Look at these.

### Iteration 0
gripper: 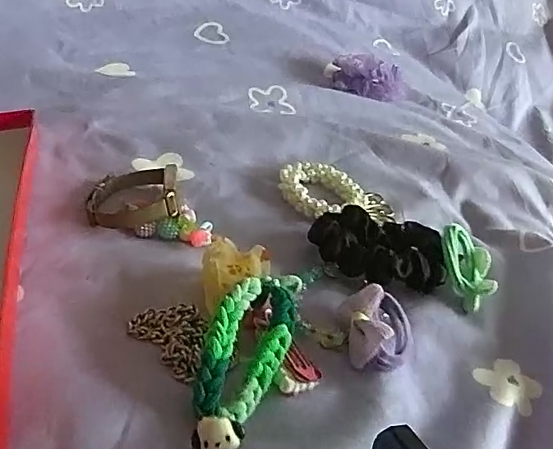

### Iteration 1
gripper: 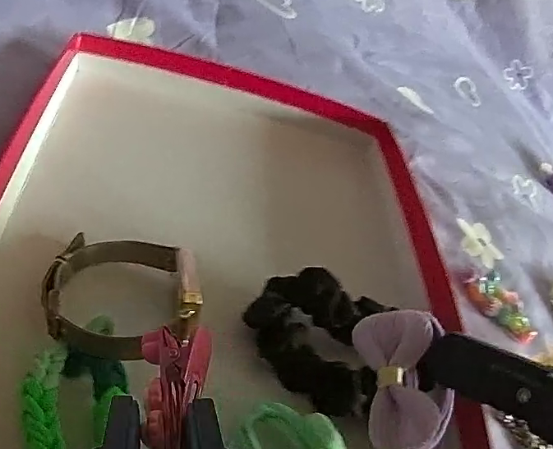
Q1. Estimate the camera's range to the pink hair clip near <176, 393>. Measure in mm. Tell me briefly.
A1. Estimated at 122 mm.

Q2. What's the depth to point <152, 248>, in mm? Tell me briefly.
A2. Depth: 203 mm.

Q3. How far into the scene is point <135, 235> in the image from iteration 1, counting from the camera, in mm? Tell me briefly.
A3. 218 mm from the camera.

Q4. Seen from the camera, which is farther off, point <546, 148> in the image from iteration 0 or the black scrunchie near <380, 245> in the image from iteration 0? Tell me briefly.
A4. Point <546, 148> in the image from iteration 0 is further.

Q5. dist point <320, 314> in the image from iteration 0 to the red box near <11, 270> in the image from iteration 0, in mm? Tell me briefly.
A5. About 160 mm.

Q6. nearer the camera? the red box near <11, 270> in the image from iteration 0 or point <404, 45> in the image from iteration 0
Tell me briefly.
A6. The red box near <11, 270> in the image from iteration 0.

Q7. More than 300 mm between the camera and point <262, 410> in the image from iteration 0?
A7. nope

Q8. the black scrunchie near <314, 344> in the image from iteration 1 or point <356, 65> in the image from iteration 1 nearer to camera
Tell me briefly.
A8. The black scrunchie near <314, 344> in the image from iteration 1 is closer to the camera.

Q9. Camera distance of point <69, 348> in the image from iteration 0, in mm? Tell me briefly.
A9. Depth: 216 mm.

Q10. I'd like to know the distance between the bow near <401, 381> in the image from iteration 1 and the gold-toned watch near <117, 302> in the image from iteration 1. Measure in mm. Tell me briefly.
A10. About 112 mm, straight-line.

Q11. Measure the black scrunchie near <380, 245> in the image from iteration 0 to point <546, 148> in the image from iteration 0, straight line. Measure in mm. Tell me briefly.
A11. roughly 500 mm

